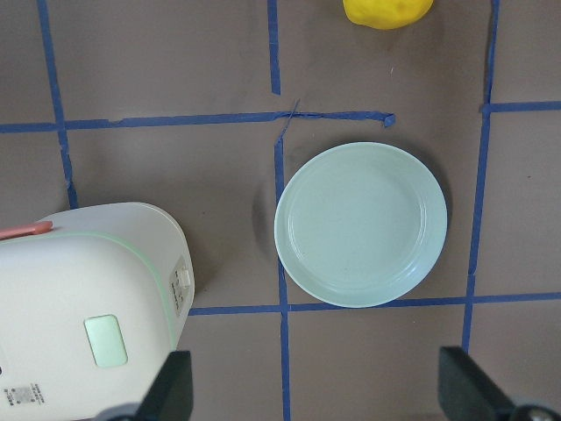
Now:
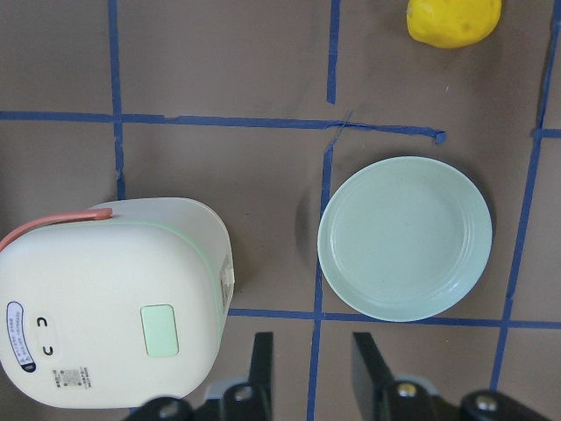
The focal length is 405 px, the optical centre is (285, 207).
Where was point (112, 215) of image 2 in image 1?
[53, 227]
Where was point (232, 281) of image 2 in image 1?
[189, 282]
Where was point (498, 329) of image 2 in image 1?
[463, 305]
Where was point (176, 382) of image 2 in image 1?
[129, 391]
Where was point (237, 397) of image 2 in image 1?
on the gripper
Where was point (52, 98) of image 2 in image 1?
out of view
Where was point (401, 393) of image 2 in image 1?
on the gripper
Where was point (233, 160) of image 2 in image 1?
[183, 159]
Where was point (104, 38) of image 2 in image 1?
[37, 44]
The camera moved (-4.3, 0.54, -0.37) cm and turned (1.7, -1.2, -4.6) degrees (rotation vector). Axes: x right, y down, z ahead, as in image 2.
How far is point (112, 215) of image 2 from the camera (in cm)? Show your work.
In image 1: (53, 227)
Lens distortion: small
Without the rotation = (53, 227) rotated by (-1.7, 1.2, 4.6) degrees = (63, 221)
Shift in x = 63 - 112 = -49 px
Pixels from centre = 63 - 285 = -222 px
Depth = (focal length × move right - pixels from centre × move ahead) / shift = (405 × (-4.3) - (-222) × (-0.37)) / (-49) = (-1741.5 - 82.14) / (-49) = -1823.64 / (-49) = 37.2 cm
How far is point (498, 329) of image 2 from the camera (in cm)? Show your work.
In image 1: (463, 305)
Lens distortion: small
Without the rotation = (463, 305) rotated by (-1.7, 1.2, 4.6) degrees = (466, 333)
Shift in x = 466 - 498 = -32 px
Pixels from centre = 466 - 285 = 181 px
Depth = (focal length × move right - pixels from centre × move ahead) / shift = (405 × (-4.3) - 181 × (-0.37)) / (-32) = (-1741.5 - (-66.97)) / (-32) = -1674.53 / (-32) = 52.3 cm
